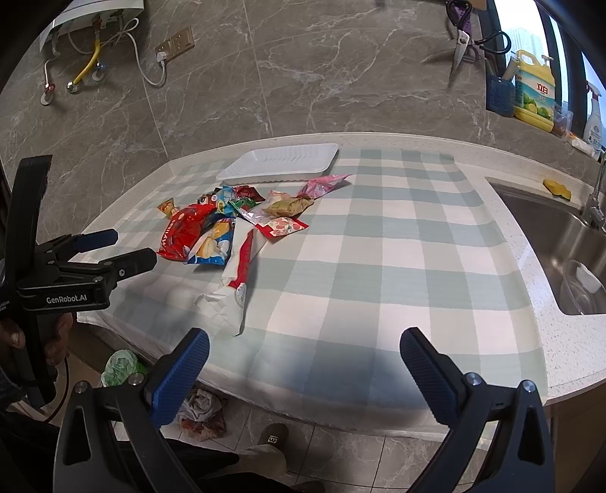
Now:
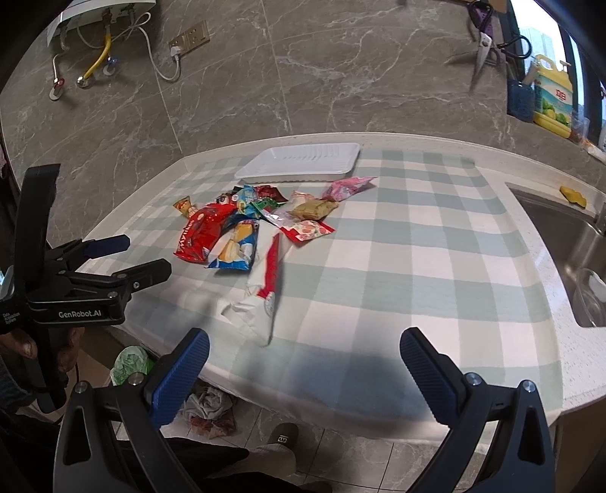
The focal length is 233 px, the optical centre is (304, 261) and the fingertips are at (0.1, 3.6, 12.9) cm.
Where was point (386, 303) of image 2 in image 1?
[355, 292]
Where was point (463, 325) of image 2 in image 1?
[434, 313]
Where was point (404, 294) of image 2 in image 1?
[374, 283]
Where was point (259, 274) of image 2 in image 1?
[232, 267]
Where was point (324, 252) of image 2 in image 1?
[296, 247]
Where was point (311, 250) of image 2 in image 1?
[285, 245]
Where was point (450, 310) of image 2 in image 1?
[420, 299]
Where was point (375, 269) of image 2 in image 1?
[345, 261]
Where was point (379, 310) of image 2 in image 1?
[348, 300]
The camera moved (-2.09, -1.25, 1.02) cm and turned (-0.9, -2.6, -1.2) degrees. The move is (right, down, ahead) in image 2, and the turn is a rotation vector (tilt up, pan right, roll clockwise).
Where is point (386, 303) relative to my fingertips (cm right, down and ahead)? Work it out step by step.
Same point in image 1: (355, 292)
Lens distortion: too large to triangulate
Estimated depth ≈ 22.7 cm
Right of the camera ≈ 8.5 cm
Down from the camera ≈ 4.3 cm
Offset = (right, down, depth) - fingertips = (8.5, 4.3, 22.7) - (0.1, 3.6, 12.9) = (8.4, 0.7, 9.8) cm
Between the fingers? no
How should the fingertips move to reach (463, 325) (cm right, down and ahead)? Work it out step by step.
Same point in image 1: (434, 313)
Lens distortion: too large to triangulate
Estimated depth ≈ 18.7 cm
Right of the camera ≈ 15.9 cm
Down from the camera ≈ 6.3 cm
Offset = (right, down, depth) - fingertips = (15.9, 6.3, 18.7) - (0.1, 3.6, 12.9) = (15.8, 2.7, 5.8) cm
Between the fingers? no
